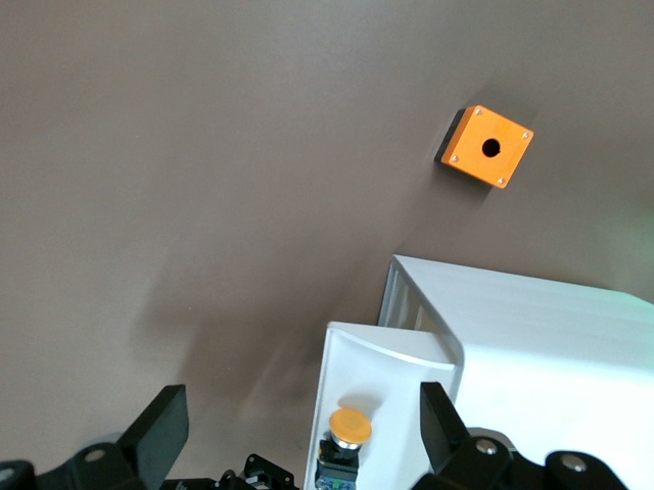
### Point to the drawer. Write 'absent' for anything that's not in the picture.
x=343, y=356

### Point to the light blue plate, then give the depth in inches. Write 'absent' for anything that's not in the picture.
absent

